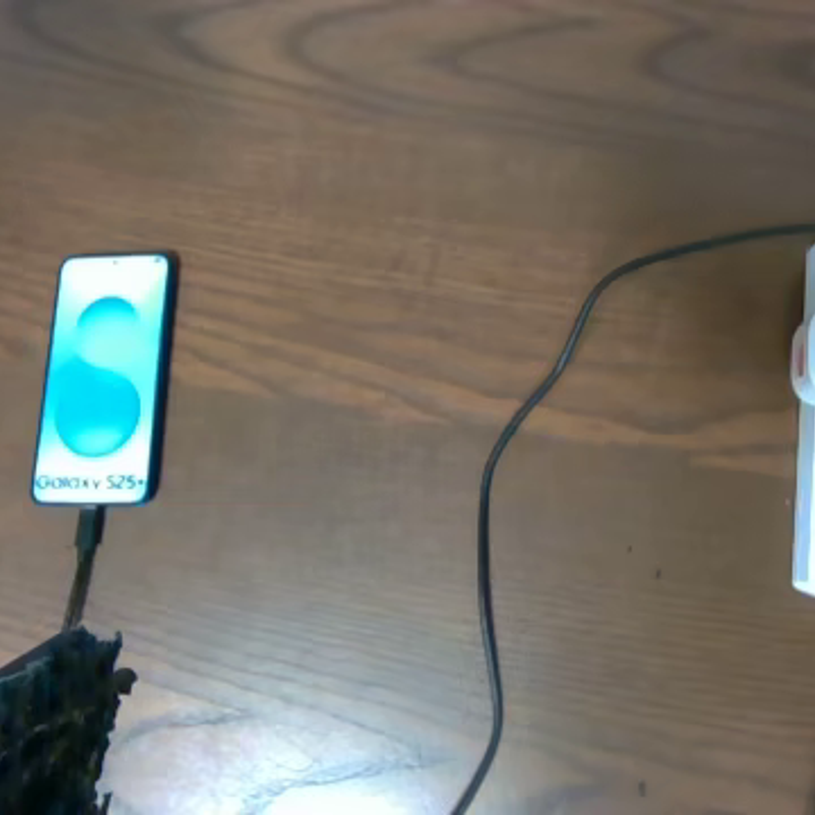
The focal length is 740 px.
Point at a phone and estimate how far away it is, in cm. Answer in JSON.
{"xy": [107, 370], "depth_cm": 44.6}
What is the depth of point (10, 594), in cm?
43.0
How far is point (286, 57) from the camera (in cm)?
49.6
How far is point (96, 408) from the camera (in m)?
0.441
